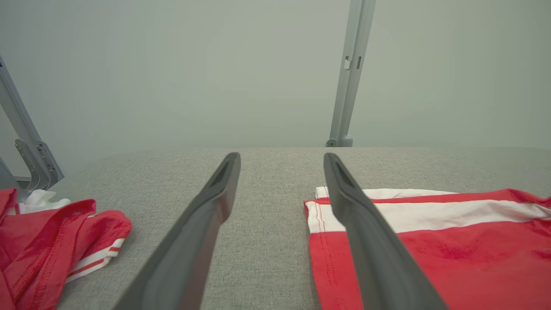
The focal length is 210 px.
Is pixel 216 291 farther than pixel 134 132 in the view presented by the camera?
No

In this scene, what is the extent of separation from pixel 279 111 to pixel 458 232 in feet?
1.700

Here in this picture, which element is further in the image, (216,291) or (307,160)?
(307,160)

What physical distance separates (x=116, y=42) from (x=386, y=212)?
0.714m

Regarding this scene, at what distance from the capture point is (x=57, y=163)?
704 millimetres

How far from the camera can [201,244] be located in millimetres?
63

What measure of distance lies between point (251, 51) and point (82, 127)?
1.919 ft

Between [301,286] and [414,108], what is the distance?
0.716 m

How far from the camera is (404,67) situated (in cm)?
61.9

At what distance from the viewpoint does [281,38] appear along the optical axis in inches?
21.92

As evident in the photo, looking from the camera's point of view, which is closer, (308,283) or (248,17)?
(308,283)

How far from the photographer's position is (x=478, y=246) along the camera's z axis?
0.192 metres

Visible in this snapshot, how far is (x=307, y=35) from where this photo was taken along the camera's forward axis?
555mm

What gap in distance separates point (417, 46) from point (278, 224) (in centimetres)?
66.2

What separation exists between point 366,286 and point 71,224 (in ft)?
0.813

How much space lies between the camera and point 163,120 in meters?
0.648

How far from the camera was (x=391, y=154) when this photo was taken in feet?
1.272

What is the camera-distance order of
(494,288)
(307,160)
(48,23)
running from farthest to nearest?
(48,23)
(307,160)
(494,288)

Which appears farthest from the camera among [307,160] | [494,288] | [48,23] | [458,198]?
[48,23]

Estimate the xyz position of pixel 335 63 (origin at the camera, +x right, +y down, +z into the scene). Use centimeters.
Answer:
(17.2, -24.1, 59.3)

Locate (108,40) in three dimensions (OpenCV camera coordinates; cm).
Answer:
(-43.6, -28.2, 53.5)

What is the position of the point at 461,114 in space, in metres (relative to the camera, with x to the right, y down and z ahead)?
(0.638, -0.114, 0.700)

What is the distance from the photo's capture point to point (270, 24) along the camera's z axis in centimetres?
53.9
